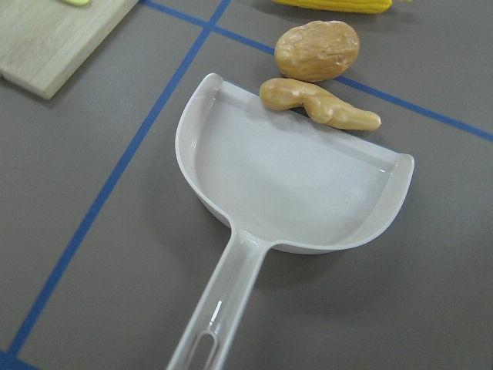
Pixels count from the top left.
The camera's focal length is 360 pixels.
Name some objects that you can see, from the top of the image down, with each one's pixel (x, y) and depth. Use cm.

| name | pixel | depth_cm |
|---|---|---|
| wooden cutting board | [42, 42] | 39.9 |
| brown potato | [315, 51] | 37.9 |
| tan ginger root | [320, 105] | 37.3 |
| white dustpan | [286, 181] | 36.9 |

